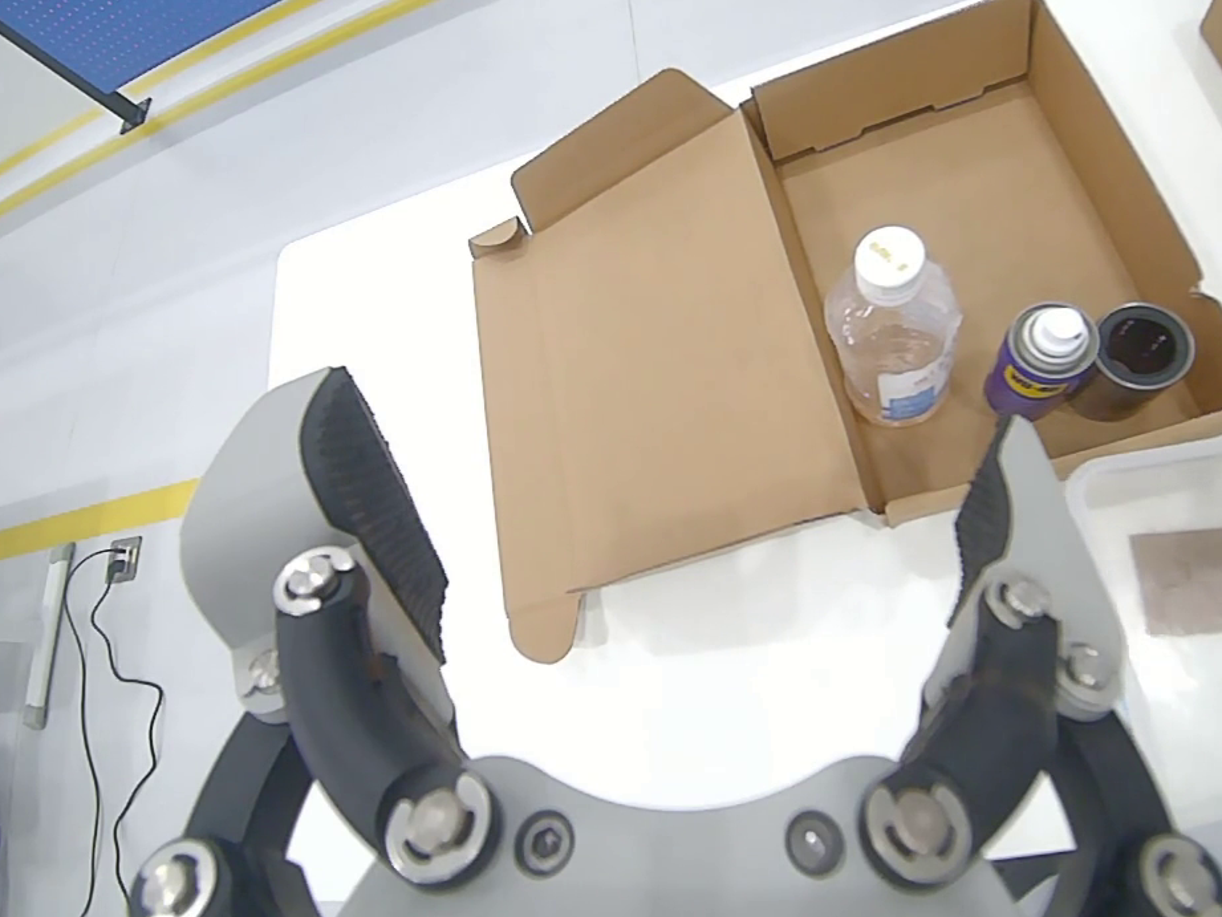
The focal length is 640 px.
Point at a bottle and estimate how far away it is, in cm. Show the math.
Pixel: (890, 315)
Edge pixels: (835, 345), (957, 307)
Span in the image = sqrt((957 - 835)^2 + (345 - 307)^2) = 128 px
Actual span: about 6.2 cm
Depth = focal length * actual span / span in the image = 640 * 6.2 / 128 = 31.0 cm
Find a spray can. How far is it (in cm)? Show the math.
Pixel: (1050, 344)
Edge pixels: (1003, 345), (1083, 380)
Span in the image = sqrt((1083 - 1003)^2 + (380 - 345)^2) = 87 px
Actual span: about 4.4 cm
Depth = focal length * actual span / span in the image = 640 * 4.4 / 87 = 32.4 cm
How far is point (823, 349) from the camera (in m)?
0.402
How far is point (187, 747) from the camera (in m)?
1.403
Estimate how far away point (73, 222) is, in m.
2.292
